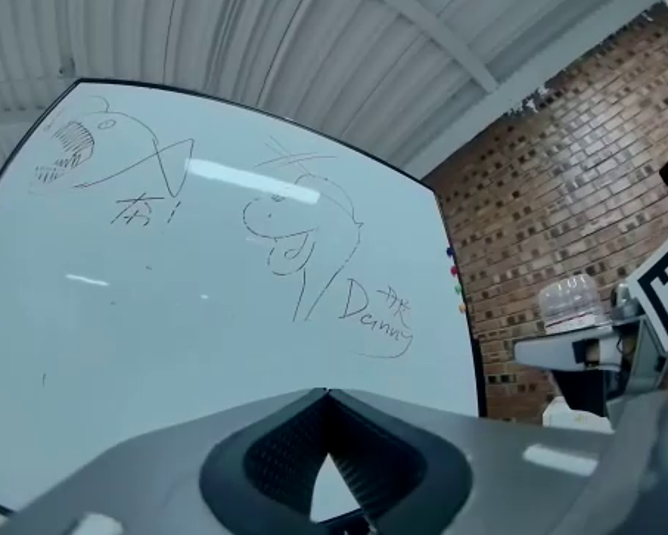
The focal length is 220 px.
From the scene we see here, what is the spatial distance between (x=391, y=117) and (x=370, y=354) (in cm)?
193.9

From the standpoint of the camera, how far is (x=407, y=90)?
4.722 ft

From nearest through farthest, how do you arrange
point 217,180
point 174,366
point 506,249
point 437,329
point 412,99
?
point 174,366, point 217,180, point 437,329, point 506,249, point 412,99

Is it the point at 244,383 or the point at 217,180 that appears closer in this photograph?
the point at 244,383

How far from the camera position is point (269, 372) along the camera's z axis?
30.4cm

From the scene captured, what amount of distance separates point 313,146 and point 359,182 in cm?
15.3

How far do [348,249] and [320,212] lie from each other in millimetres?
99

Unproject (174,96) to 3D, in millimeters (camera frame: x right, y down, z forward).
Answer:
(-373, -421, 391)

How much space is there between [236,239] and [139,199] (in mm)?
182

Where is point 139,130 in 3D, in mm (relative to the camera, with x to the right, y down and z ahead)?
(-386, -287, 321)

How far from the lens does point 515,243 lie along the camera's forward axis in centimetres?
106.2

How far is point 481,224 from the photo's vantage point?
4.122 feet

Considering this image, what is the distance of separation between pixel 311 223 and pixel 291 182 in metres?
0.107

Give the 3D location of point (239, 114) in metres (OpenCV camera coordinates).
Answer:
(-0.226, -0.383, 0.467)

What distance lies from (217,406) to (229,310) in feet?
0.456

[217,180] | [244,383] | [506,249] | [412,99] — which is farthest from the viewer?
[412,99]

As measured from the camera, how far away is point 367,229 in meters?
0.528

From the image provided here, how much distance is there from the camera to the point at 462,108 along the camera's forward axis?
1.524m

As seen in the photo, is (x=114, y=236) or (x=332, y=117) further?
(x=332, y=117)

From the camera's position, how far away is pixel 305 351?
1.131 ft

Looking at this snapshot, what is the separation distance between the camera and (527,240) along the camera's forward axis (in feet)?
3.302

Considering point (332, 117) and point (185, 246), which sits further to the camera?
point (332, 117)

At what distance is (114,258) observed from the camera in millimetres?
241
